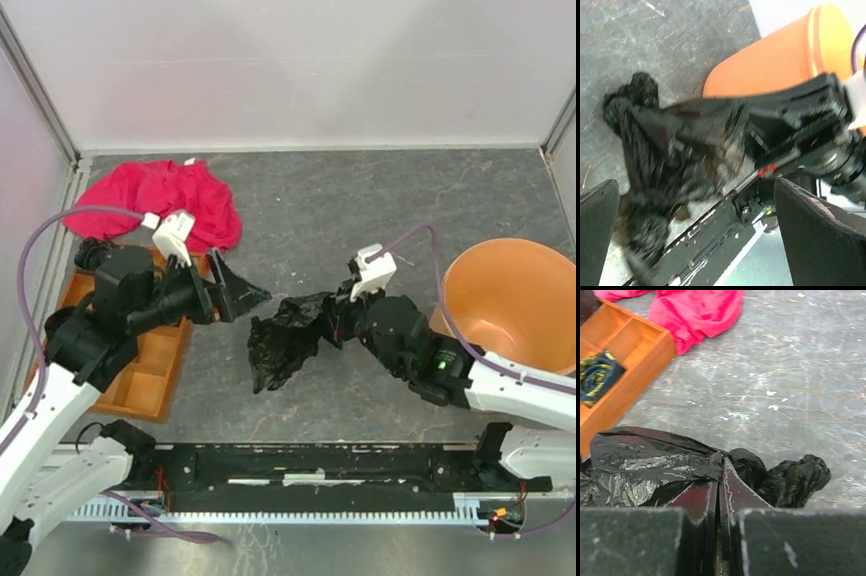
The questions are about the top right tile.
Q1. I'm aiming for the bag @ x=667, y=146: left or right from here?
[A] left [B] right
A1. A

Q2. Which side would I find the bin @ x=778, y=62 on relative to my fingers, left or right?
[A] left [B] right
A2. B

Q3. How far forward of the tool tip is the bin @ x=778, y=62, along the tool axis?
[A] 27.7 centimetres [B] 57.8 centimetres [C] 120.6 centimetres [D] 251.6 centimetres
A3. A

